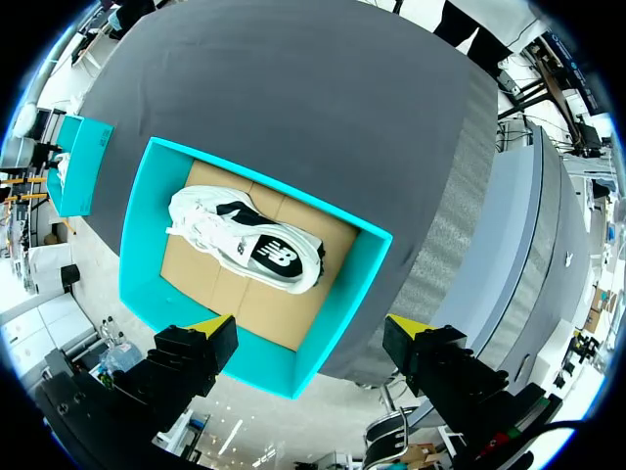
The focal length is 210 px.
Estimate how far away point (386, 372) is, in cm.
41.1
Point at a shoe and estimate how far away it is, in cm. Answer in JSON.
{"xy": [218, 219], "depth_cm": 26.7}
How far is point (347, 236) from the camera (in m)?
0.363
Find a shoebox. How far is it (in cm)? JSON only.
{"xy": [172, 284], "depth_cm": 38.2}
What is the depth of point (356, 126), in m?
0.340
